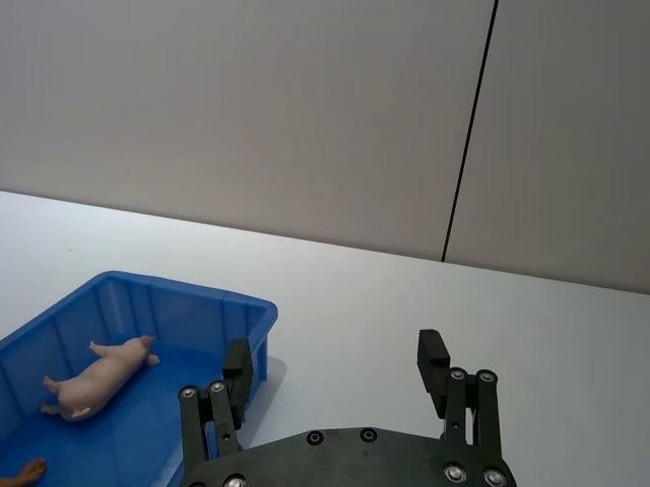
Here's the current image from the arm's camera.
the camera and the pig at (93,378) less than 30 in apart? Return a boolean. true
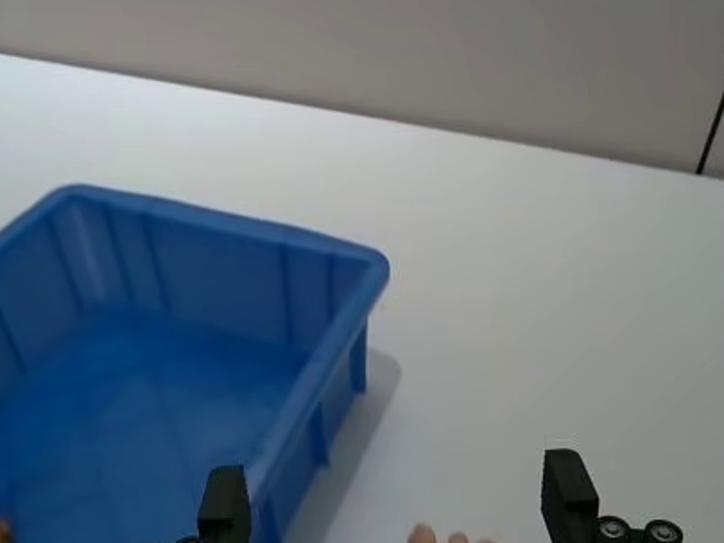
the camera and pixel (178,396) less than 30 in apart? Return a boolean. true
